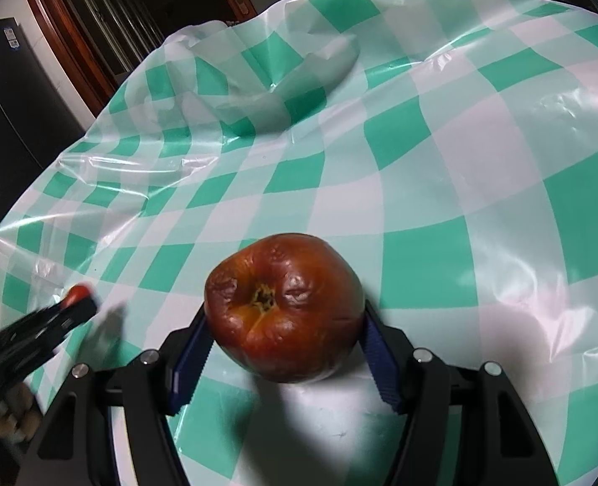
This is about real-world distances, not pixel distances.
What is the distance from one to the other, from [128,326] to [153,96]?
0.33m

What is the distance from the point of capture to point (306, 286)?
85 mm

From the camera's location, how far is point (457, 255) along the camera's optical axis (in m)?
0.13

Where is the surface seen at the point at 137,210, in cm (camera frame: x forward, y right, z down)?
(33.8, -24.5, -4.9)

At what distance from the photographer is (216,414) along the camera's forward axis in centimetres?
11.9

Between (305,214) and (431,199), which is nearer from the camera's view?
(431,199)

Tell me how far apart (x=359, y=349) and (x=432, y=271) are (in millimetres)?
59

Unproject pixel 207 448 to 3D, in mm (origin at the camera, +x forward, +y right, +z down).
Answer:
(105, -50, 116)

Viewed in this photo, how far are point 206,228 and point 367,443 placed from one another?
0.22m

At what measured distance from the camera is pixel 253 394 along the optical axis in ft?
0.40

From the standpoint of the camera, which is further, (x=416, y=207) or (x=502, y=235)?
(x=416, y=207)

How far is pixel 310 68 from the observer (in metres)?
0.24

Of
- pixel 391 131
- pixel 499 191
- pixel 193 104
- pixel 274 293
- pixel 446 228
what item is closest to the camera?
pixel 274 293

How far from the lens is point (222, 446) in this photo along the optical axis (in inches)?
4.10

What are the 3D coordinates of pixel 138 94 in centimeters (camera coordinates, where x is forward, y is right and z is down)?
(30.4, -25.3, -23.8)

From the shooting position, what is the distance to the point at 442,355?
0.334ft

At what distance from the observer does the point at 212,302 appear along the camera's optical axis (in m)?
0.09

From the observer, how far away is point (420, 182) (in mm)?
159

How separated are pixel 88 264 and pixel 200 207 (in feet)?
0.73

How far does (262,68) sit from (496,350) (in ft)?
1.03

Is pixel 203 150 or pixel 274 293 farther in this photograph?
pixel 203 150

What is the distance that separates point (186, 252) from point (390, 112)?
220 millimetres

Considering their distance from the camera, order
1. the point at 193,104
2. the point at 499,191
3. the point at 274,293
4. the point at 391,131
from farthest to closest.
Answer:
the point at 193,104 → the point at 391,131 → the point at 499,191 → the point at 274,293
